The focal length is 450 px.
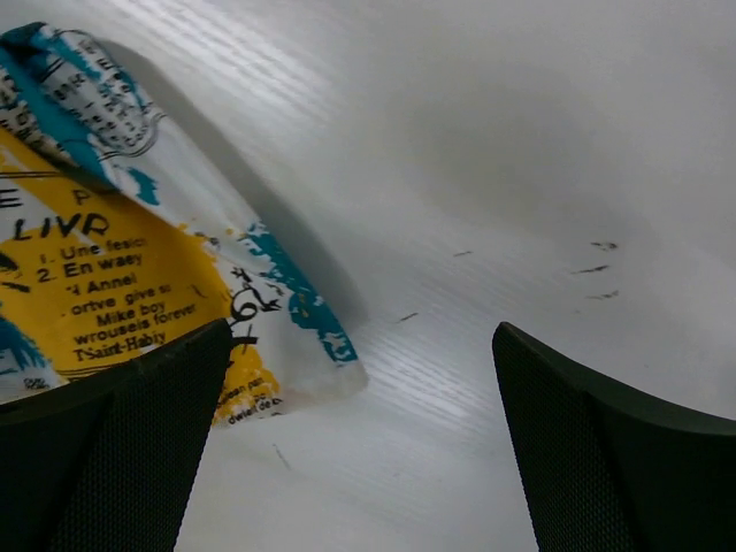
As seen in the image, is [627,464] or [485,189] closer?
[627,464]

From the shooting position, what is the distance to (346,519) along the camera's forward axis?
0.238m

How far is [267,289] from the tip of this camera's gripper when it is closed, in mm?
44

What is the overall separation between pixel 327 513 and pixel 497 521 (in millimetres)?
91

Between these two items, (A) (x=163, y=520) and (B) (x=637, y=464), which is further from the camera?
(A) (x=163, y=520)

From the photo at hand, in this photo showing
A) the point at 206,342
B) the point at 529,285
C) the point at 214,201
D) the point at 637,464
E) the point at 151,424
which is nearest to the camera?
the point at 637,464

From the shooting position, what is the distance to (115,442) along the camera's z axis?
0.085 m

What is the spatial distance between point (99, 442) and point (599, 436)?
8.8cm

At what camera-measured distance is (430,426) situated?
0.218m

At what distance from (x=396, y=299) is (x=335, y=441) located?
80 mm

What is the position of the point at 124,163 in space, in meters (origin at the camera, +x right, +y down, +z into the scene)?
(-0.083, -0.035, 0.146)

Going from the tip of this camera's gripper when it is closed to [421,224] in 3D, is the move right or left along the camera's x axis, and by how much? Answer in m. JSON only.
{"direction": "right", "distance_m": 0.023}

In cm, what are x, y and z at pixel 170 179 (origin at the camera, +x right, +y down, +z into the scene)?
(-7.1, -3.2, 15.3)

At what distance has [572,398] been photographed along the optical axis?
3.48 inches

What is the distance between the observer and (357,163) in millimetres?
177

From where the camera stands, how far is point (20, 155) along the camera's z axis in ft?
0.447

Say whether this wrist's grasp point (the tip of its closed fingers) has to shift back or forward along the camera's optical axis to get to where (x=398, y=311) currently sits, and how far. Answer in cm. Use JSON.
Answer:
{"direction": "forward", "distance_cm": 4.9}

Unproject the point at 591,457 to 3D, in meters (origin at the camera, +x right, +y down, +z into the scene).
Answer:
(0.038, 0.033, 0.080)

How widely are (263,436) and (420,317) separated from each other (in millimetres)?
98

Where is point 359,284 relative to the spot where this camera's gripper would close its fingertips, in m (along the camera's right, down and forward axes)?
(-0.002, -0.014, 0.044)

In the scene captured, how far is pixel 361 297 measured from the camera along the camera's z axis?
195mm

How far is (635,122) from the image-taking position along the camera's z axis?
172 millimetres

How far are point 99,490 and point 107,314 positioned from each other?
8.6cm

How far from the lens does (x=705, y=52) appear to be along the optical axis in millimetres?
164

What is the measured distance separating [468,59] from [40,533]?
0.573 ft

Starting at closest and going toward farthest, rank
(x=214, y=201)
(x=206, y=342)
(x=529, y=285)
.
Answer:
(x=206, y=342) → (x=214, y=201) → (x=529, y=285)

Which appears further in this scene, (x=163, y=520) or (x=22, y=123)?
(x=22, y=123)
